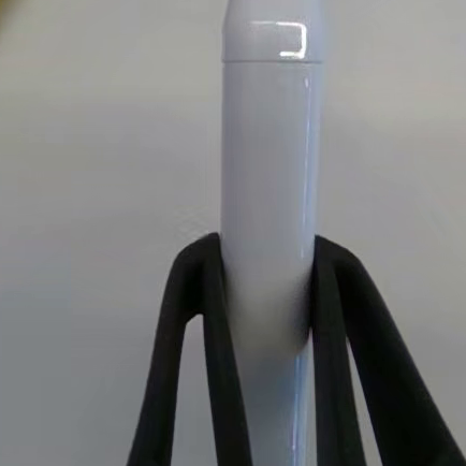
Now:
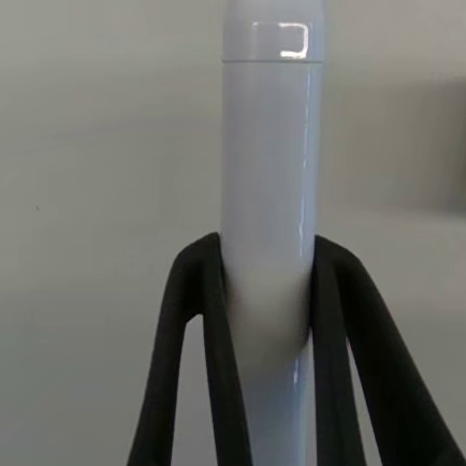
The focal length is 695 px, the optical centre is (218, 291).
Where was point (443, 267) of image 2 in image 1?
out of view
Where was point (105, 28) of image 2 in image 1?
out of view
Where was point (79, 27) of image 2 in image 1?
out of view
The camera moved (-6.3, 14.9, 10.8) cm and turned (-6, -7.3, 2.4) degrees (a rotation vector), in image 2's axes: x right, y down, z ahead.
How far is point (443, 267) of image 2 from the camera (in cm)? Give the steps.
Same point in image 1: out of view, so can't triangulate
Estimated depth ≈ 15.5 cm
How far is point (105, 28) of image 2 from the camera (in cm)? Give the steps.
Same point in image 1: out of view, so can't triangulate
Estimated depth ≈ 15.3 cm
